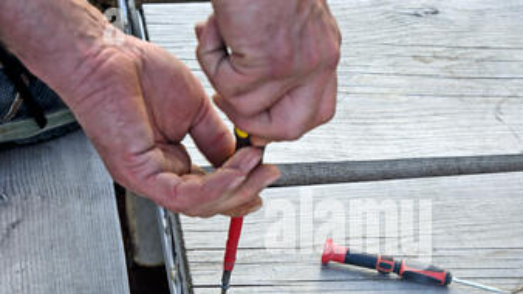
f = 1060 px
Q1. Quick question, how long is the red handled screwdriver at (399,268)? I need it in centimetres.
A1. 15.0 centimetres

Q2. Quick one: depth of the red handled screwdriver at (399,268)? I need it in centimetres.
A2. 79.9 centimetres

